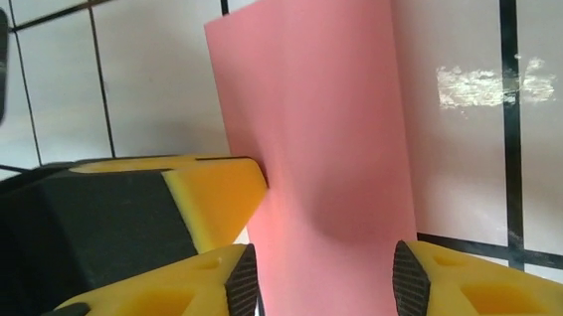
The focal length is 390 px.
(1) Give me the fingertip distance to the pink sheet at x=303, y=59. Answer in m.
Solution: 0.057 meters in a straight line.
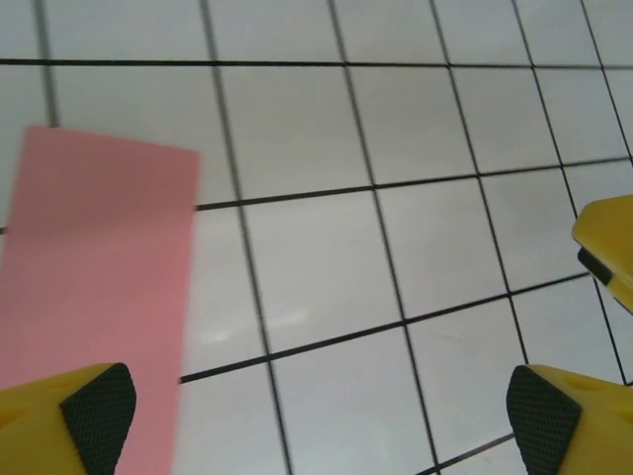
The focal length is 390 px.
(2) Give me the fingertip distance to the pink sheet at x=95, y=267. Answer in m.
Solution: 0.180 meters in a straight line.
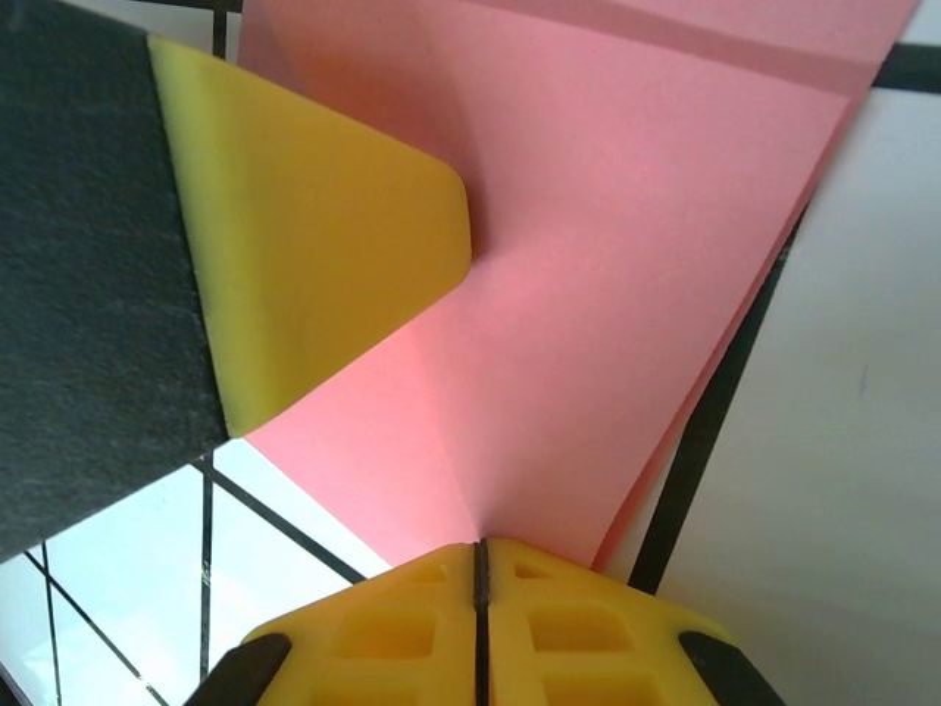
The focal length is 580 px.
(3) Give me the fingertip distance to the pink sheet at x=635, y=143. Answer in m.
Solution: 0.067 meters in a straight line.
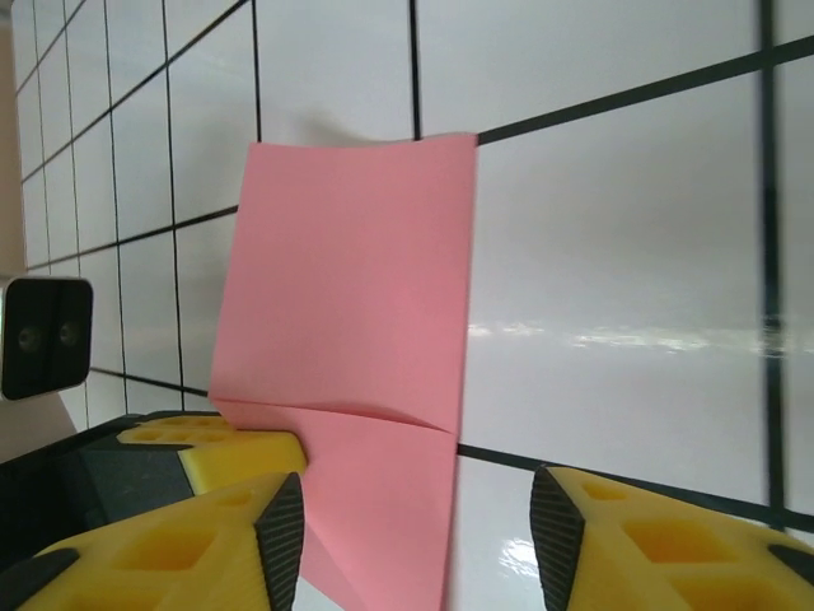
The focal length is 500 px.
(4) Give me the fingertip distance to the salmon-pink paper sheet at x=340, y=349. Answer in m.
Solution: 0.113 meters in a straight line.
